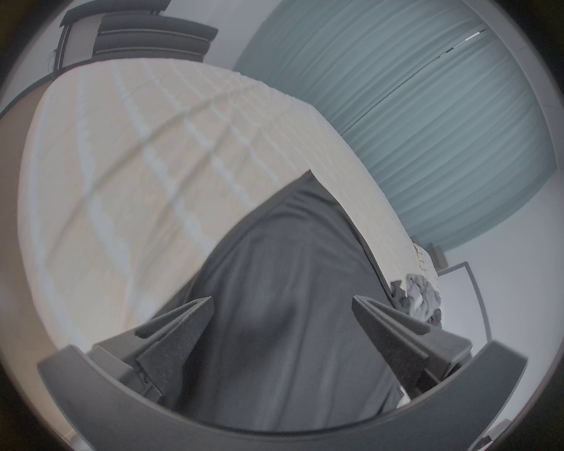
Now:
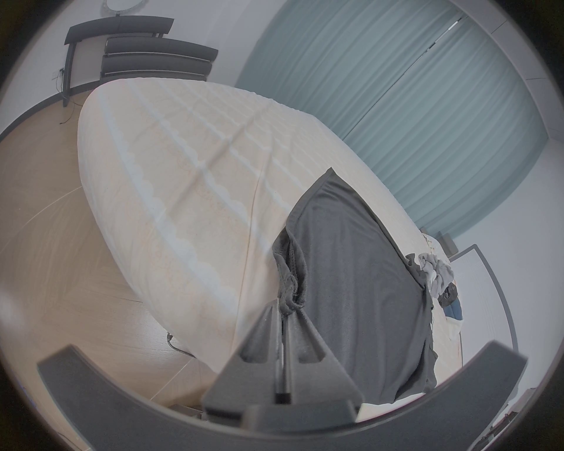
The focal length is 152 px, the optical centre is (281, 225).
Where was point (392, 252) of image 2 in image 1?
[374, 284]
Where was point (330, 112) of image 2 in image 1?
[331, 103]
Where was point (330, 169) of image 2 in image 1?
[309, 172]
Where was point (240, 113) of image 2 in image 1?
[196, 95]
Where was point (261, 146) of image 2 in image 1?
[201, 140]
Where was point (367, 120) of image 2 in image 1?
[370, 116]
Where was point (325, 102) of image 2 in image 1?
[326, 93]
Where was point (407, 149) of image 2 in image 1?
[409, 153]
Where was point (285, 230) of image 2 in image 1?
[183, 289]
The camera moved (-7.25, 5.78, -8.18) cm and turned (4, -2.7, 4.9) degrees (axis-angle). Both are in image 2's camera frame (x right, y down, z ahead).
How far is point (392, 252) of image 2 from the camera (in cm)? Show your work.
Same point in image 1: (374, 284)
Lens distortion: too large to triangulate
Depth ≈ 35.4 cm
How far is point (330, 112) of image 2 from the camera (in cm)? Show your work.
Same point in image 1: (331, 103)
Lens distortion: too large to triangulate
Depth ≈ 130.7 cm
